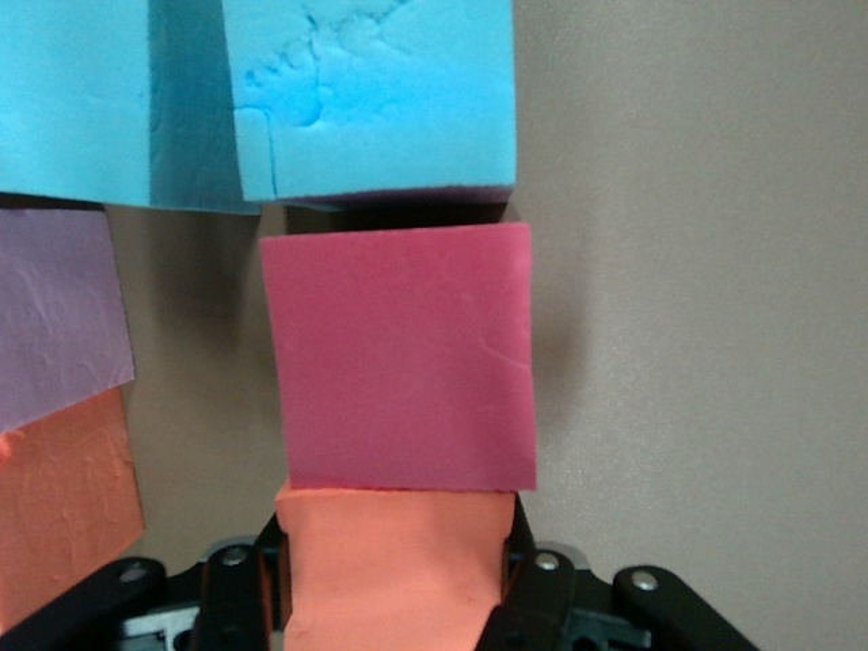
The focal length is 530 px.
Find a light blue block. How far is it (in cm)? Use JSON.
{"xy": [366, 98], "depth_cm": 10.3}
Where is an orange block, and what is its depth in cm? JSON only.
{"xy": [71, 509], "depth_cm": 16.6}
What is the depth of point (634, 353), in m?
0.166
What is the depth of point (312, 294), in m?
0.116
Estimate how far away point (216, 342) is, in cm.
18.1
